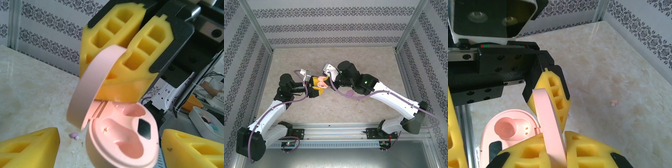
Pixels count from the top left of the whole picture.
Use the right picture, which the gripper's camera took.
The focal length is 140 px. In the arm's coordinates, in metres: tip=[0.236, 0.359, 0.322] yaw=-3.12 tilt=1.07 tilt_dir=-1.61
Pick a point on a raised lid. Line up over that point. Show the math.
Raised lid: pixel (547, 119)
Going straight down, the gripper lands at: (561, 137)
Gap right in the image ≈ -0.010 m
Gap up in the image ≈ 0.001 m
Image right, in the arm's axes = (cos(yaw), sin(yaw)) = (cos(-3.12), sin(-3.12)) = (-1.000, -0.022)
Image up, in the arm's axes = (-sin(yaw), cos(yaw)) = (0.022, -1.000)
Move = gap right × image right + gap up × image up = -0.010 × (-1.000, -0.022) + 0.001 × (0.022, -1.000) = (0.010, -0.001) m
Goal = tip + move = (0.236, 0.359) + (0.010, -0.001) = (0.246, 0.358) m
Distance to move = √(0.010² + (-0.001)²) = 0.010 m
Lined up before the move (within 0.02 m)? 0.010 < 0.02, so yes
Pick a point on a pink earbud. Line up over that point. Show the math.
Pink earbud: pixel (613, 103)
Going straight down, the gripper lands at: (561, 137)
Gap right in the image ≈ 0.211 m
Gap up in the image ≈ 0.193 m
Image right, in the arm's axes = (cos(yaw), sin(yaw)) = (cos(-3.12), sin(-3.12)) = (-1.000, -0.022)
Image up, in the arm's axes = (-sin(yaw), cos(yaw)) = (0.022, -1.000)
Move = gap right × image right + gap up × image up = 0.211 × (-1.000, -0.022) + 0.193 × (0.022, -1.000) = (-0.207, -0.198) m
Goal = tip + move = (0.236, 0.359) + (-0.207, -0.198) = (0.029, 0.161) m
Distance to move = √((-0.207)² + (-0.198)²) = 0.286 m
Lined up before the move (within 0.02 m)? 0.286 ≥ 0.02, so no
